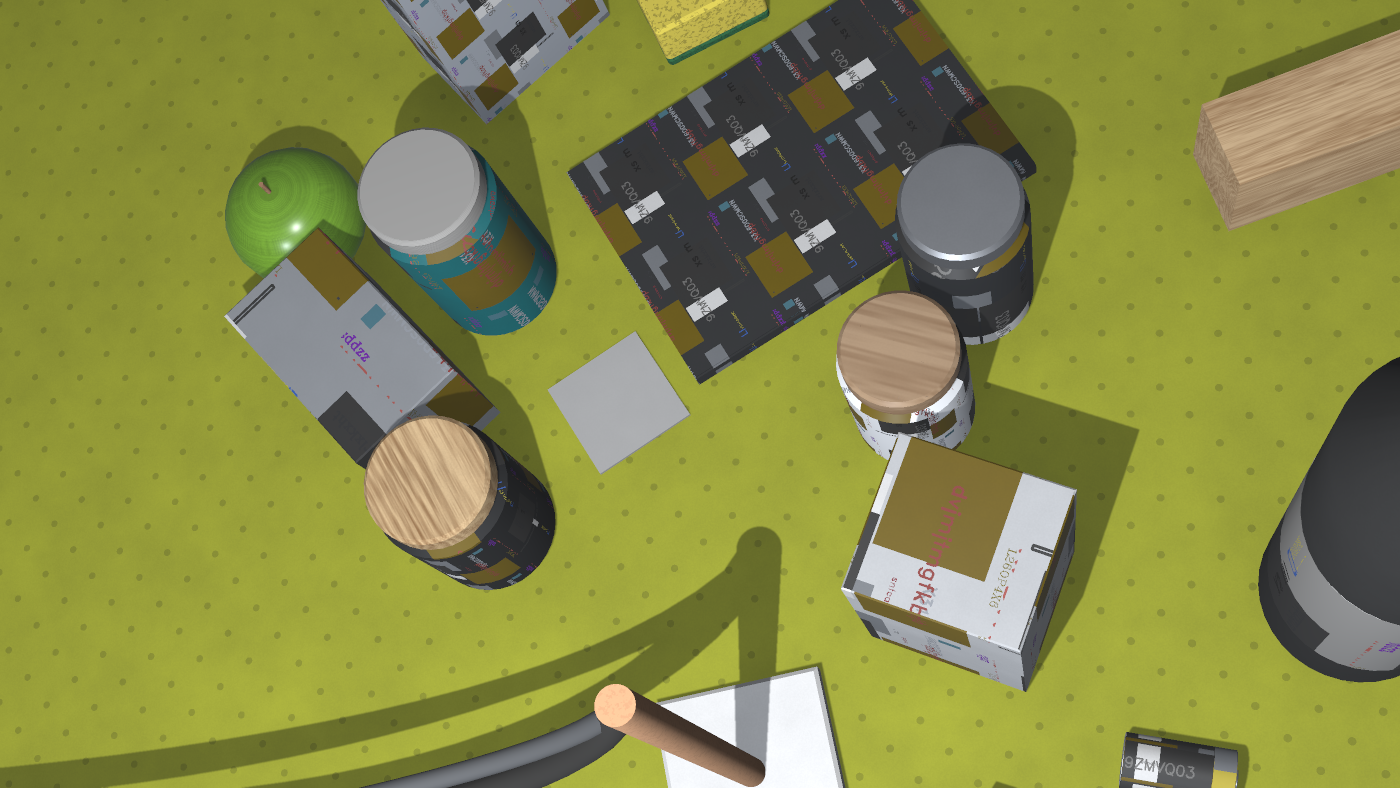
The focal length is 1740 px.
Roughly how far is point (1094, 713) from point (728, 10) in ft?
1.358

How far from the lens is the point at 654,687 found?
867 mm

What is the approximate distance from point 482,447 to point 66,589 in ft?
0.961

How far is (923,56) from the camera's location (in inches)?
36.47

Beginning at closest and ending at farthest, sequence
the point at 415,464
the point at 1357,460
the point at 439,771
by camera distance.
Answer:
the point at 1357,460 → the point at 439,771 → the point at 415,464

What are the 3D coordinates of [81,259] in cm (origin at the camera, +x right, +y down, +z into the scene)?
(-35.8, -7.8, 100.5)

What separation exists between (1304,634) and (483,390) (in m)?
0.431

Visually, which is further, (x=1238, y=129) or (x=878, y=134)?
(x=878, y=134)

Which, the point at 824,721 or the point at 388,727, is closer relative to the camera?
the point at 824,721

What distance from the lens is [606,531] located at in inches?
35.26

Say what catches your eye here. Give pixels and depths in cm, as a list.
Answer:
- jar [459,502]: 79.9 cm
- box [351,350]: 86.7 cm

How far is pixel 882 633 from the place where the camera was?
0.825 meters

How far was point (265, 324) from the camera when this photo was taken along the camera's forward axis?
0.881m

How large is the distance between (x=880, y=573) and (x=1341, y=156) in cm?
31.4

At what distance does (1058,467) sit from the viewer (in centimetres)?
85.9

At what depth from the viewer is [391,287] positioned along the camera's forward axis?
3.150ft

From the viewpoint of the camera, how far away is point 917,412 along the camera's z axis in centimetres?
79.2

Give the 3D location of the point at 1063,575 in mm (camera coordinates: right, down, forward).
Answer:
(172, 86, 822)
